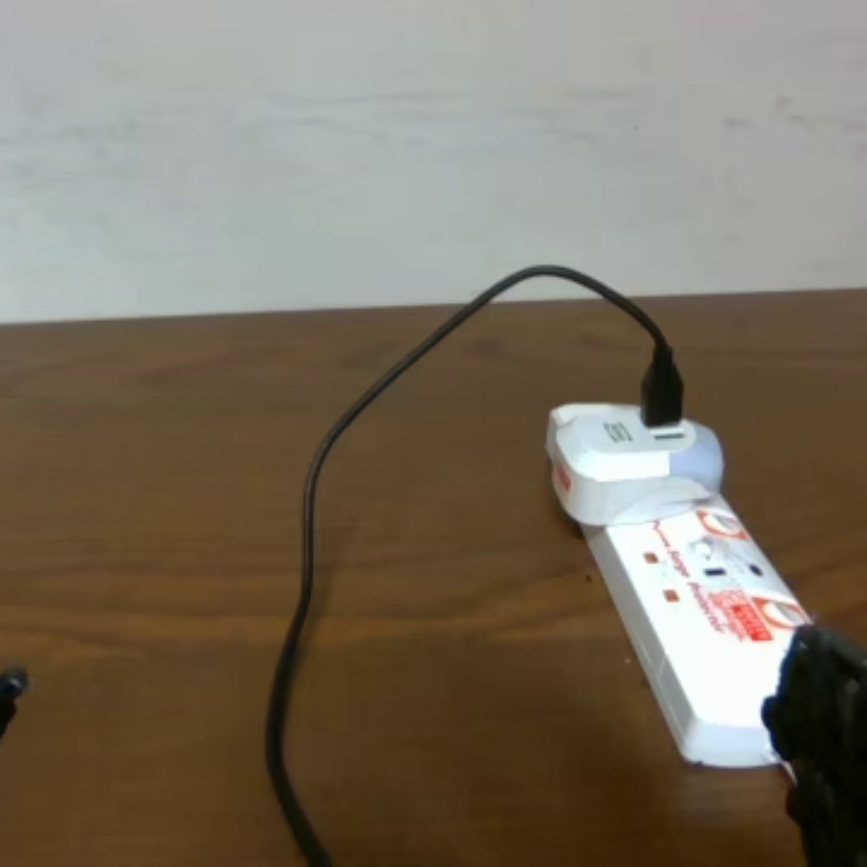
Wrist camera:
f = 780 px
the white adapter at (711, 612) left/right of gripper ... Right.
the white adapter at (711, 612) distance along gripper axis ... 17 centimetres.
